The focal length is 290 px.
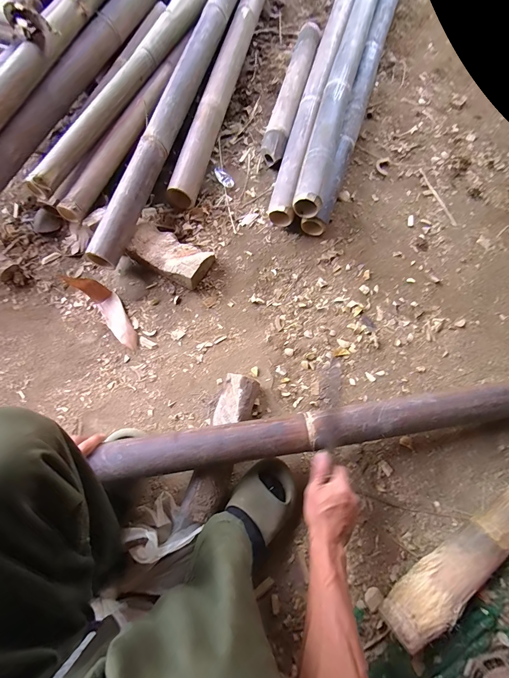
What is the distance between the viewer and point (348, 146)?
29.56 inches

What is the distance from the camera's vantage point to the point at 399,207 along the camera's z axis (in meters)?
0.773

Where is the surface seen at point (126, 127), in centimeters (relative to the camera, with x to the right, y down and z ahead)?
(-32.4, -53.4, 73.0)

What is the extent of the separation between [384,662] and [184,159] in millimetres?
1083

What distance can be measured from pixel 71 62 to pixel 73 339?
2.307ft

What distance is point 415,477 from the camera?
0.590 m

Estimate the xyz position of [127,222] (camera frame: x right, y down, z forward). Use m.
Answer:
(-0.275, -0.253, 0.627)

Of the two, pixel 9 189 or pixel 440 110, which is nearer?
pixel 9 189

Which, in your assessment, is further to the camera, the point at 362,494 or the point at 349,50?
the point at 349,50

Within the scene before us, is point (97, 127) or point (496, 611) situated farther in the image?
point (97, 127)

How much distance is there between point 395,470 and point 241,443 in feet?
1.108

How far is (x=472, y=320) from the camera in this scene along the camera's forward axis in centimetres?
68.4

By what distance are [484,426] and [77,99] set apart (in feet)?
4.154

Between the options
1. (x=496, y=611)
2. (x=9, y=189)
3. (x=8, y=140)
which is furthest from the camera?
(x=9, y=189)

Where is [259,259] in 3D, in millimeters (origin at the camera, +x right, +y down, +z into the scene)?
(13, -198, 715)

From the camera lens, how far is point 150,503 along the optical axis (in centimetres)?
56.7

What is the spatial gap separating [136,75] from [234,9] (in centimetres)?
40.7

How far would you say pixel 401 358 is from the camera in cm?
66.4

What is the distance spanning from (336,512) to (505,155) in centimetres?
107.2

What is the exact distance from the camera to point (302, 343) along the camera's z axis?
2.198 ft

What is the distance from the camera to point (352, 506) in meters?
0.445

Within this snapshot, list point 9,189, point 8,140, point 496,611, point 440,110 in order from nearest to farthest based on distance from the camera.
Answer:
point 496,611 → point 8,140 → point 9,189 → point 440,110

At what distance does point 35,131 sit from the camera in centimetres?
68.6
